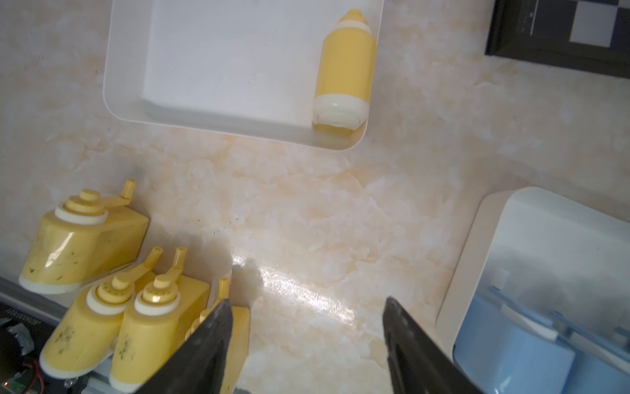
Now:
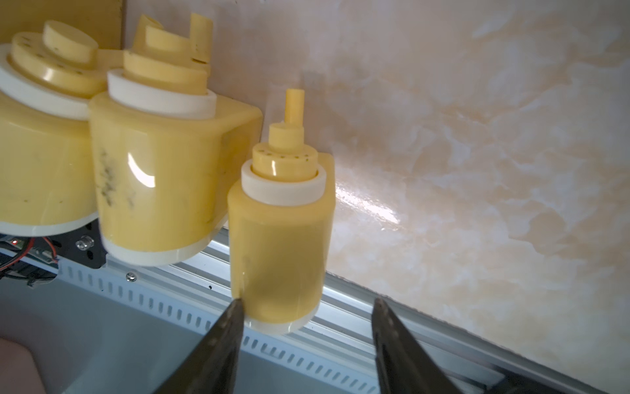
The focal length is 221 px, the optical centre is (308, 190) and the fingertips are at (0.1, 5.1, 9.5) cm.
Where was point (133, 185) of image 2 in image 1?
[135, 348]
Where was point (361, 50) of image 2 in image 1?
[260, 255]
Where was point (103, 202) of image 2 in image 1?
[118, 357]
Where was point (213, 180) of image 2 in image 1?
[172, 340]
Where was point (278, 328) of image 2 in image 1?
out of view
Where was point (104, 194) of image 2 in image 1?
[120, 353]
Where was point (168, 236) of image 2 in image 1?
[144, 374]
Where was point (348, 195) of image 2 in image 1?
[260, 333]
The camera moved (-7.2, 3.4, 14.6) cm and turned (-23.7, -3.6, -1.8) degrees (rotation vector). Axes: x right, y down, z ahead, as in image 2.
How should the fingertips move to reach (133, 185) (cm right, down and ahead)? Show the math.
Match in image 1: (135, 348)
Lens distortion: small, but non-square pixels can throw off triangulation
Depth by eye ≈ 7.7 cm
Right of the camera = (x - centre x) × depth / focal length = (133 - 308) × 7.7 / 221 = -6.1 cm
Down from the camera = (y - centre y) × depth / focal length = (185 - 190) × 7.7 / 221 = -0.2 cm
Offset = (right, down, depth) - fingertips = (-6.1, -0.2, 7.7) - (0.1, 5.1, 9.5) = (-6.2, -5.3, -1.8) cm
Between the fingers? no
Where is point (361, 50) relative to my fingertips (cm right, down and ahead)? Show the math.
Match in image 1: (260, 255)
Lens distortion: small, but non-square pixels can throw off triangulation
Depth by eye ≈ 12.8 cm
Right of the camera ≈ 3.1 cm
Down from the camera ≈ -7.6 cm
Offset = (right, down, depth) - fingertips = (3.1, -7.6, 12.8) - (0.1, 5.1, 9.5) = (3.0, -12.7, 3.3) cm
Between the fingers? no
